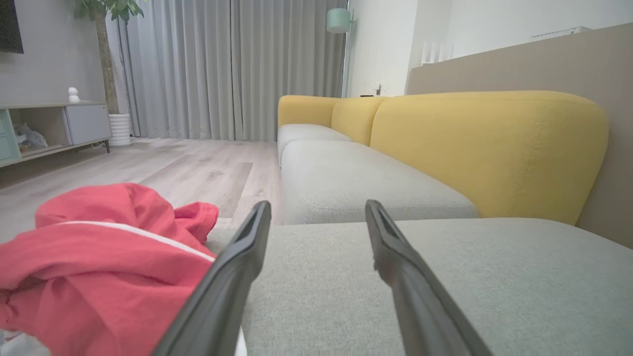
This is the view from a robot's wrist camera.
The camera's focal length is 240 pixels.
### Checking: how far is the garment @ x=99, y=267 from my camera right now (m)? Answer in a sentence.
The distance from the camera to the garment @ x=99, y=267 is 0.16 m.

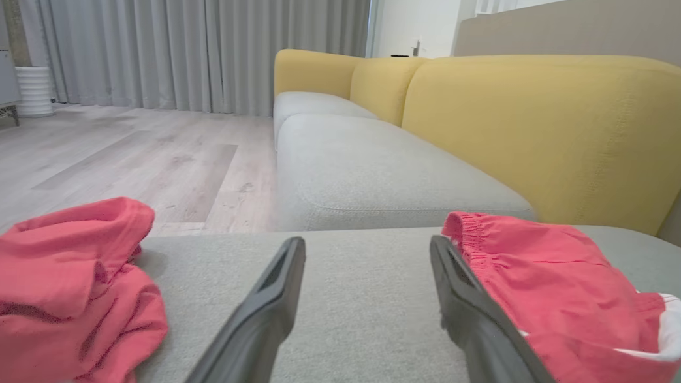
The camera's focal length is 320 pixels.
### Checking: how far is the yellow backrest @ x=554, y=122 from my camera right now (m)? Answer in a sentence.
The distance from the camera to the yellow backrest @ x=554, y=122 is 0.71 m.

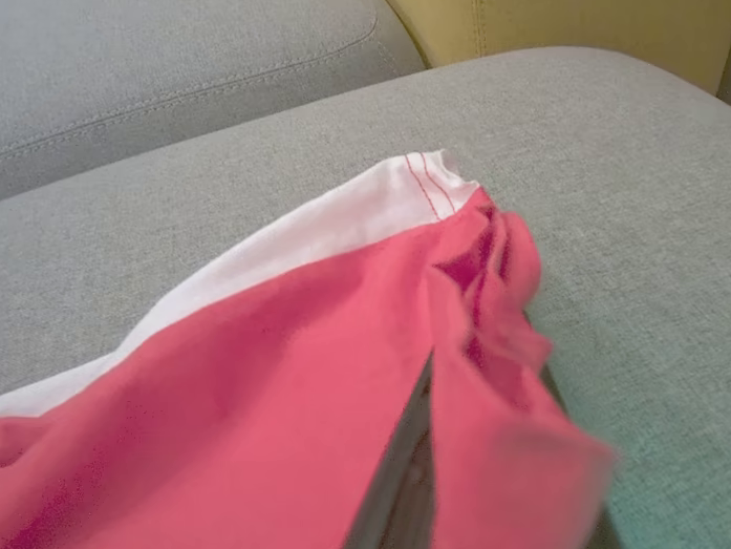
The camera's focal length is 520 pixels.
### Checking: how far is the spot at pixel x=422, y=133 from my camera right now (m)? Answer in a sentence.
The distance from the camera to the spot at pixel x=422, y=133 is 0.27 m.

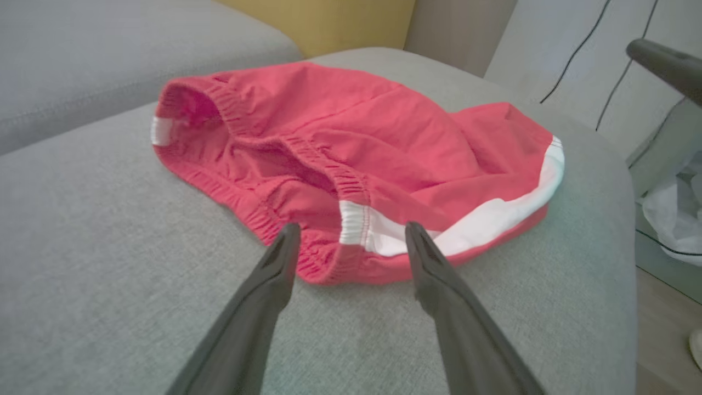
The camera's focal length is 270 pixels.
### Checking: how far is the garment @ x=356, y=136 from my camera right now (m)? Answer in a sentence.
The distance from the camera to the garment @ x=356, y=136 is 0.18 m.

